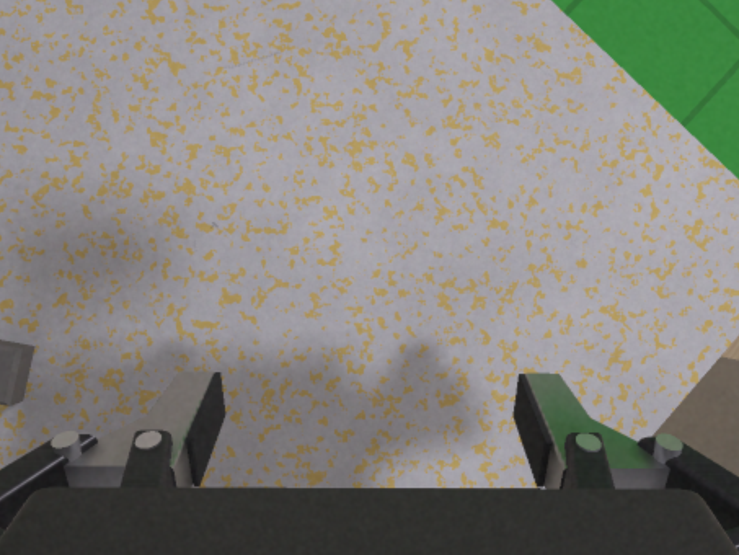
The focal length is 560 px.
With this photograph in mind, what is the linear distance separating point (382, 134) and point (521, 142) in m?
0.046

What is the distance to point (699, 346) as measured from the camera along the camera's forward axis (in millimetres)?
188

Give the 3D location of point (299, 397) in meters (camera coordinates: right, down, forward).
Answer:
(-0.022, 0.038, 0.182)

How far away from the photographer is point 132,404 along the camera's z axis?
0.180m

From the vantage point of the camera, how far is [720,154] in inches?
7.45

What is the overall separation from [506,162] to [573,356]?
6.8 centimetres

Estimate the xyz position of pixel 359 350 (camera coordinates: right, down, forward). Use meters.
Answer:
(-0.003, 0.023, 0.183)

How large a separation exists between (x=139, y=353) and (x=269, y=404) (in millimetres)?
44

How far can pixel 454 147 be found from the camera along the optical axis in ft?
0.607

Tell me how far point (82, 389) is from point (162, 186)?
0.068m

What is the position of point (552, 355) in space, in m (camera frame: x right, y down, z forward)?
(0.060, 0.026, 0.186)

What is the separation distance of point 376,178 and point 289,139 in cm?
3.1

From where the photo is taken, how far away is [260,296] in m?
0.182

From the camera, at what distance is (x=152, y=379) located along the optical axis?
0.180 m

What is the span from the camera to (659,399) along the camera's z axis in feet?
0.615

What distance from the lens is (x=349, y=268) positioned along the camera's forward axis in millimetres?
183

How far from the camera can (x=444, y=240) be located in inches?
7.27

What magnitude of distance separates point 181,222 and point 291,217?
0.114 ft
